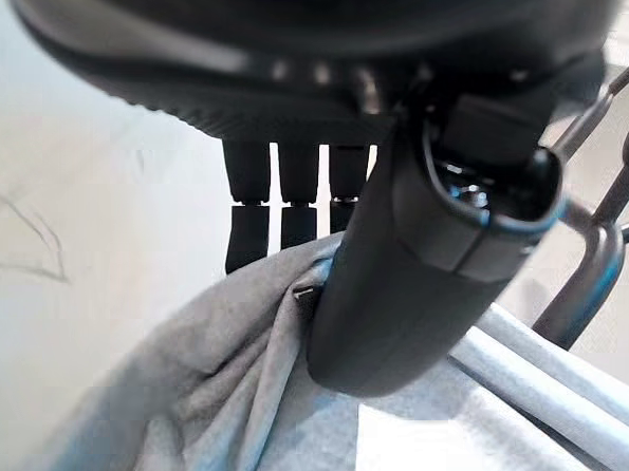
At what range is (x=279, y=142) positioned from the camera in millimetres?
99

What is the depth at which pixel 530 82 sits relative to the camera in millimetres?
49

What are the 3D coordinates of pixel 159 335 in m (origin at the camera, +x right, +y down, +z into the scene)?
(-0.055, 0.035, 0.115)

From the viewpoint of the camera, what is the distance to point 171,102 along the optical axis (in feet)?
0.205

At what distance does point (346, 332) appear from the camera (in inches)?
2.98

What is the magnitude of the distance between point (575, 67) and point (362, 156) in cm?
7.6

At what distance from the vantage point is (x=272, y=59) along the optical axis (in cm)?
5.6

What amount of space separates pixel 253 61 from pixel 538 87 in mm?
46

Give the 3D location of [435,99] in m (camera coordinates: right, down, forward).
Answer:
(0.019, -0.022, 0.052)

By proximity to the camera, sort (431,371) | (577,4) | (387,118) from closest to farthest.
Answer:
(577,4) → (387,118) → (431,371)

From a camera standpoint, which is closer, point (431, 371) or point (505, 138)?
point (505, 138)

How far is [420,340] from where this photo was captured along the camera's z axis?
65 millimetres

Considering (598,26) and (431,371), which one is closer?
(598,26)

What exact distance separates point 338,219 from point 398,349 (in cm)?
6.9

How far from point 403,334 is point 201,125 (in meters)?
0.067

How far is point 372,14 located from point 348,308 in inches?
2.25

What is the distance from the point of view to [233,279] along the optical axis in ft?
0.333

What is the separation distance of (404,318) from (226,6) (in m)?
0.060

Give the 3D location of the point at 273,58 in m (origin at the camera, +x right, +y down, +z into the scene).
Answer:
(-0.007, -0.030, 0.056)

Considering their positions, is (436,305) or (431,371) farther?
(431,371)

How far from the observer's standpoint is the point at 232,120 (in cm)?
7.4

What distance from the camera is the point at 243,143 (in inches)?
4.21

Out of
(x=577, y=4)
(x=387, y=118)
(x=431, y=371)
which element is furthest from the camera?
(x=431, y=371)
